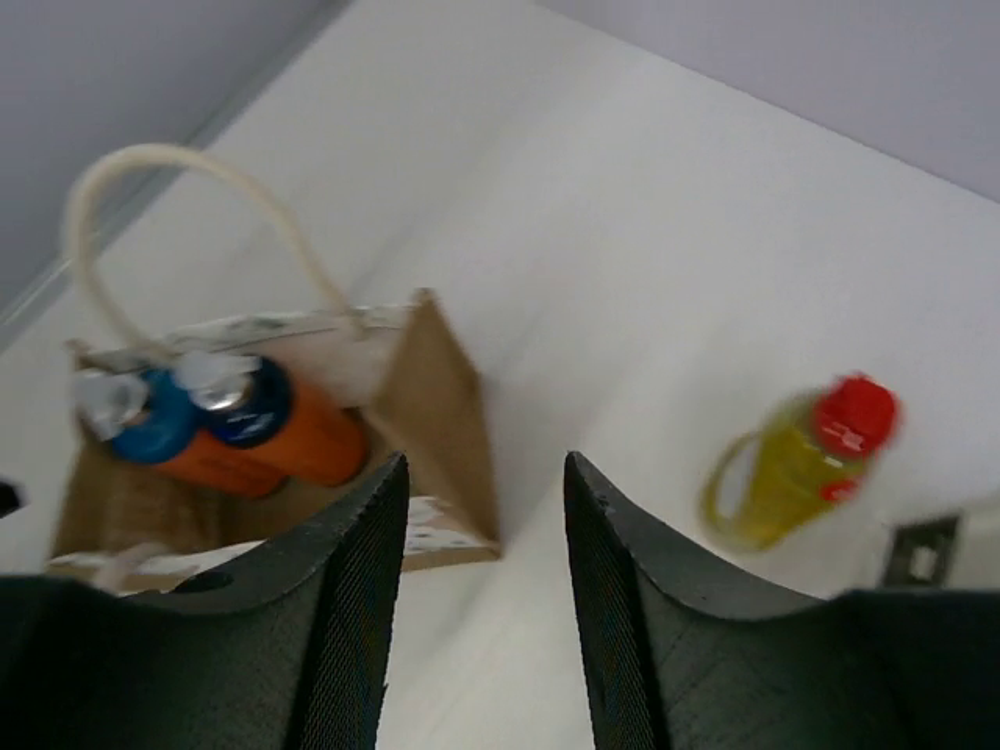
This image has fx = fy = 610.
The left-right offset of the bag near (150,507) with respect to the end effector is 20.9 cm left.
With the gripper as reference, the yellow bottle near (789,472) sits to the right.
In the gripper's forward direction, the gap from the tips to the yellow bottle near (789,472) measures 6.2 cm.
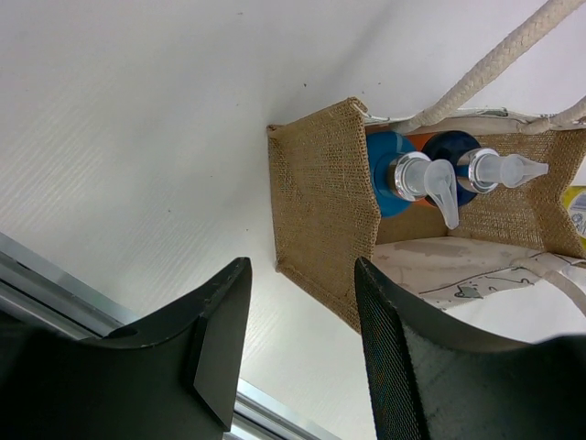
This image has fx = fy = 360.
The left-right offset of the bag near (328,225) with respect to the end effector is 2.0 cm right.
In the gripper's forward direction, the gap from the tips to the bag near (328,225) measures 8.3 cm.
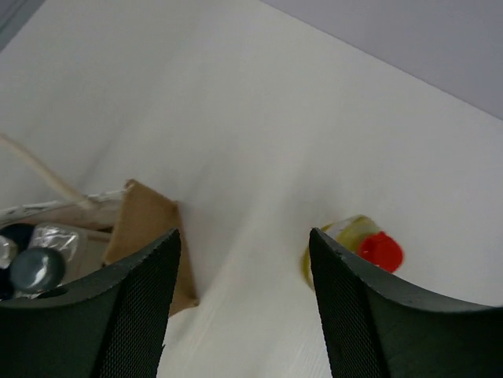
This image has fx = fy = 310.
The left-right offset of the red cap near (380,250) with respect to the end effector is 9.2 cm right.
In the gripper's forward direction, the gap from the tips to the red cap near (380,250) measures 2.4 cm.
